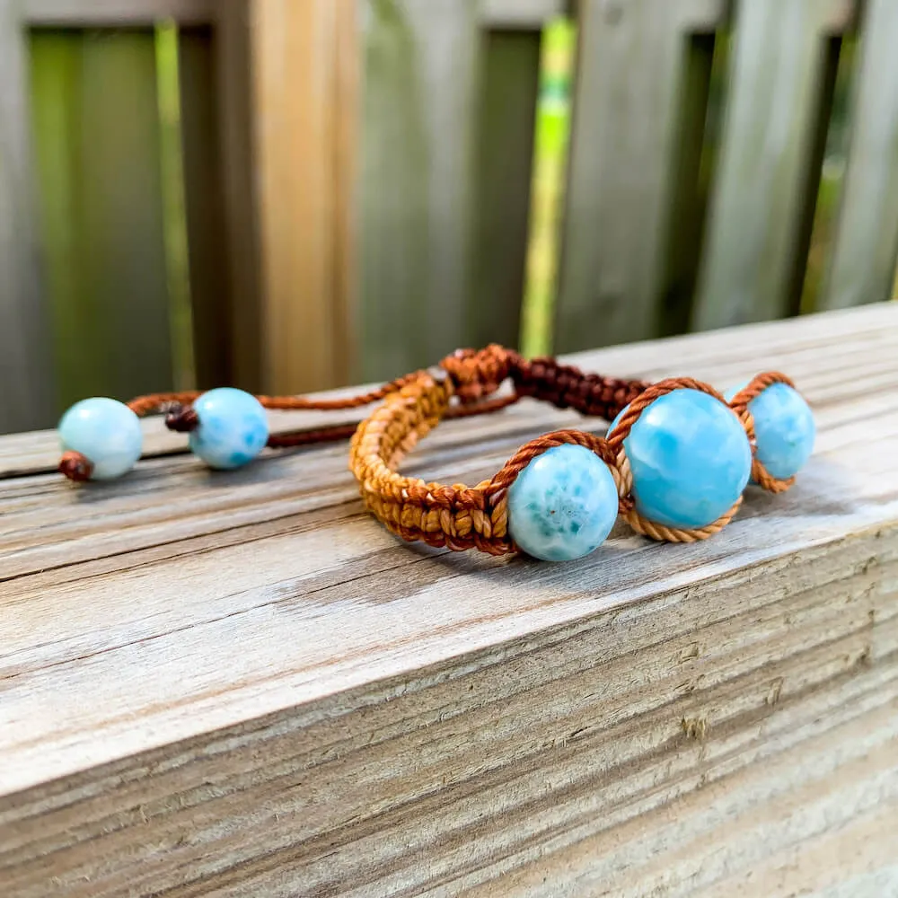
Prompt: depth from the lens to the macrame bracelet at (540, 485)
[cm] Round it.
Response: about 16 cm

